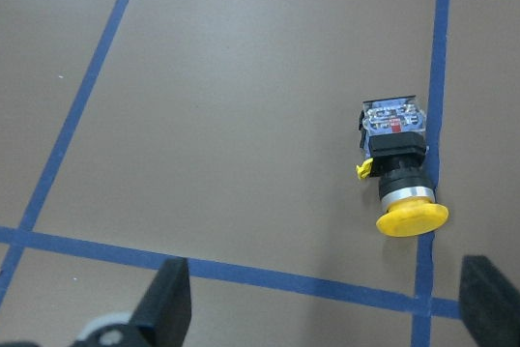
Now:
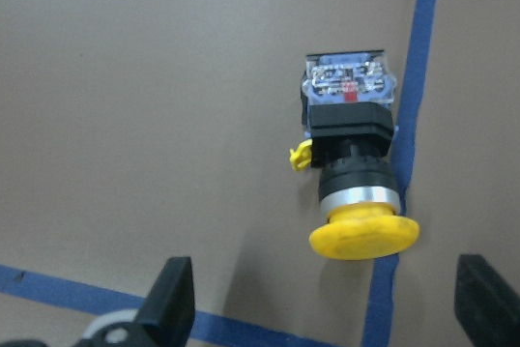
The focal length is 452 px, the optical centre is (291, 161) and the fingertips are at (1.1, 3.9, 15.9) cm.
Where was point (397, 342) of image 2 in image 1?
[438, 288]
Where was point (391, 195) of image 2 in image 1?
[428, 191]
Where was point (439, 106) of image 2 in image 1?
[454, 129]
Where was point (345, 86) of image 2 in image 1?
[392, 122]
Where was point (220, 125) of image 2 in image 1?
[302, 150]
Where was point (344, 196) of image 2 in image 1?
[398, 194]
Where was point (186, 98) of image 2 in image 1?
[275, 133]
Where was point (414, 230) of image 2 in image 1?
[445, 212]
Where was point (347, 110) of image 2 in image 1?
[395, 138]
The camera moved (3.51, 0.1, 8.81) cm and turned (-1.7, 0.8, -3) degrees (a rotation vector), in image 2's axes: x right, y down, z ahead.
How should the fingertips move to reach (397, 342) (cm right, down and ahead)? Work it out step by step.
Match in image 1: (438, 288)
Lens distortion: small
With the camera's turn undone = (438, 288) rotated by (1.7, -0.8, 3) degrees = (424, 280)
Parallax in y = 280 - 342 = -62 px
Pixels from centre = 280 - 161 = 119 px
Depth = (focal length · move down - pixels from centre · move ahead) / parallax = (452 · 0.1 - 119 · 8.81) / (-62) = (45.2 - 1048.39) / (-62) = -1003.19 / (-62) = 16.2 cm
Right of the camera = (x - centre x) · depth / focal length = (397 - 291) · 16.2 / 452 = 3.8 cm
Down from the camera = (y - centre y) · depth / focal length = (342 - 161) · 16.2 / 452 = 6.5 cm
Offset = (right, down, depth) - fingertips = (3.8, 6.5, 16.2) - (1.1, 3.9, 15.9) = (2.7, 2.6, 0.3) cm
Between the fingers? no
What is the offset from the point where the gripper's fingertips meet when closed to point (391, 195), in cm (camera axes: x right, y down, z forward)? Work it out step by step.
Match in image 1: (428, 191)
Lens distortion: small
With the camera's turn undone = (428, 191) rotated by (1.7, -0.8, 3) degrees = (420, 184)
Parallax in x = 420 - 391 = 29 px
Pixels from centre = 420 - 291 = 129 px
Depth = (focal length · move right - pixels from centre · move ahead) / parallax = (452 · 3.51 - 129 · 8.81) / 29 = (1586.52 - 1136.49) / 29 = 450.03 / 29 = 15.5 cm
Right of the camera = (x - centre x) · depth / focal length = (391 - 291) · 15.5 / 452 = 3.4 cm
Down from the camera = (y - centre y) · depth / focal length = (195 - 161) · 15.5 / 452 = 1.2 cm
Offset = (right, down, depth) - fingertips = (3.4, 1.2, 15.5) - (1.1, 3.9, 15.9) = (2.3, -2.7, -0.4) cm
Between the fingers? no
